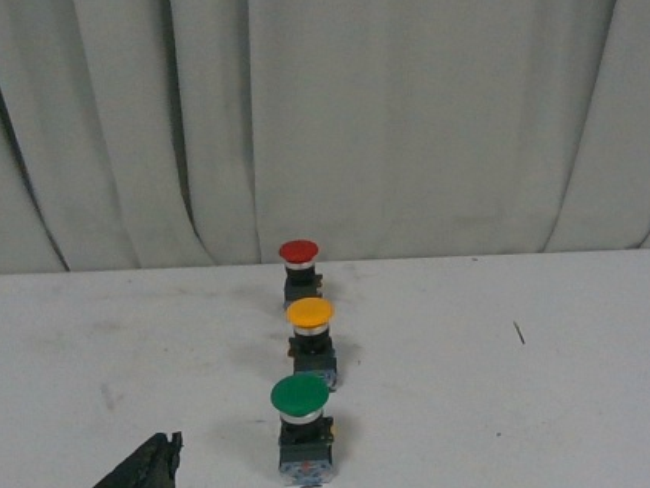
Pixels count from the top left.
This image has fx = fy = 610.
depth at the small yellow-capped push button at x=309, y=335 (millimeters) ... 481
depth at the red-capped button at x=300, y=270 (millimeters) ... 584
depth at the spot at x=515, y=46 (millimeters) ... 575
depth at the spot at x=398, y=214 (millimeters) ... 682
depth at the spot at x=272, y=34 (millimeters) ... 575
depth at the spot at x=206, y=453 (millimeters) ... 453
